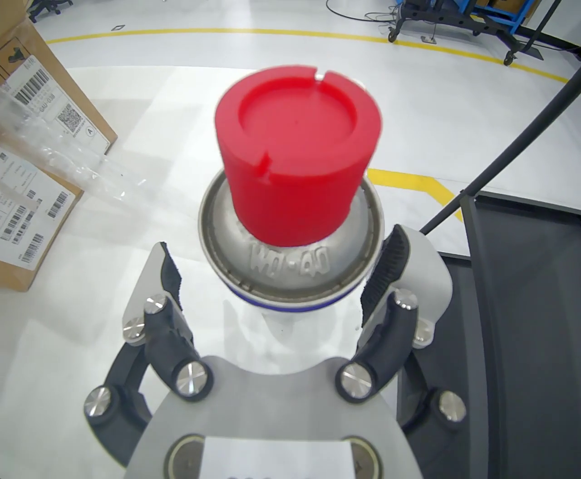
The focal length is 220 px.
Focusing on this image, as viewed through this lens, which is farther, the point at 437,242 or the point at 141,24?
the point at 141,24

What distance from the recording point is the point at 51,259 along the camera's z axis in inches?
9.30

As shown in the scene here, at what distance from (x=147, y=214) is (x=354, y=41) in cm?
219.2

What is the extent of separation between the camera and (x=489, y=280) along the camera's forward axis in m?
0.420

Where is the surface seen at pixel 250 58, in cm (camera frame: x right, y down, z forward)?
(-23.5, -128.5, 154.3)

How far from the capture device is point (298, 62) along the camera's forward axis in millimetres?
1513

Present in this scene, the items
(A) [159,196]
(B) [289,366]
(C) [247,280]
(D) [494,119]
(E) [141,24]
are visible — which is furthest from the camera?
(E) [141,24]

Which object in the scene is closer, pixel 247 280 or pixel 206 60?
pixel 247 280

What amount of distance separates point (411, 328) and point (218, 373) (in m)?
0.060

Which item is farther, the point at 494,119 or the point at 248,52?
the point at 248,52

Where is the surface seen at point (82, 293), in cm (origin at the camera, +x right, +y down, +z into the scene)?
(-21.3, 6.6, 22.1)

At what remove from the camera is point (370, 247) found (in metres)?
0.099

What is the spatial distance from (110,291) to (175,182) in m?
0.144

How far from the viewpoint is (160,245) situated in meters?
0.112

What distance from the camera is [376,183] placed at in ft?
3.383

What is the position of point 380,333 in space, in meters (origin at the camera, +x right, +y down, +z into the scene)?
(0.032, 0.033, 0.069)

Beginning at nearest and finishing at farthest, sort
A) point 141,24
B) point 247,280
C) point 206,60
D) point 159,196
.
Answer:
1. point 247,280
2. point 159,196
3. point 206,60
4. point 141,24

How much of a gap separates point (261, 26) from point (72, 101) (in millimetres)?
2230

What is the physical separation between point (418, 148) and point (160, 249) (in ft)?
4.526

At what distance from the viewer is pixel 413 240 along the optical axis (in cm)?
9.2

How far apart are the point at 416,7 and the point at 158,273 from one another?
2703 mm

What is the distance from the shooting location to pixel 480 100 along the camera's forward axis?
1.321m

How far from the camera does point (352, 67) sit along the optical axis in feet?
4.864
